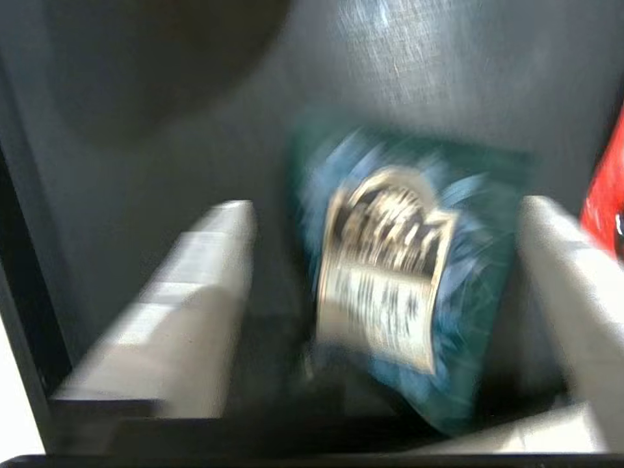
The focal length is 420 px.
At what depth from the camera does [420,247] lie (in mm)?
124

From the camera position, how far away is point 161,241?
0.476 ft

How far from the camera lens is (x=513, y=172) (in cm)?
13.2

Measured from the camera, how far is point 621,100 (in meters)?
0.13

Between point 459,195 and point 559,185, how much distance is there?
0.04 m

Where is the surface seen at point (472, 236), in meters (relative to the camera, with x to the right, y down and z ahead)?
(0.048, 0.001, 0.123)

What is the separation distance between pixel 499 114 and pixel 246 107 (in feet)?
0.28

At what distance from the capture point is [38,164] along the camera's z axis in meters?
0.14

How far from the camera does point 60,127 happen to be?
0.471ft

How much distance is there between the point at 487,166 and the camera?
0.13 meters

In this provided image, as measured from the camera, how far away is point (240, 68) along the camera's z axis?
0.464 feet

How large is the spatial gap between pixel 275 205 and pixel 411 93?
0.189 feet

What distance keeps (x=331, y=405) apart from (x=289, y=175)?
0.257ft

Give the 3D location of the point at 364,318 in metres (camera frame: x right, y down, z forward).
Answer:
(0.016, 0.026, 0.130)
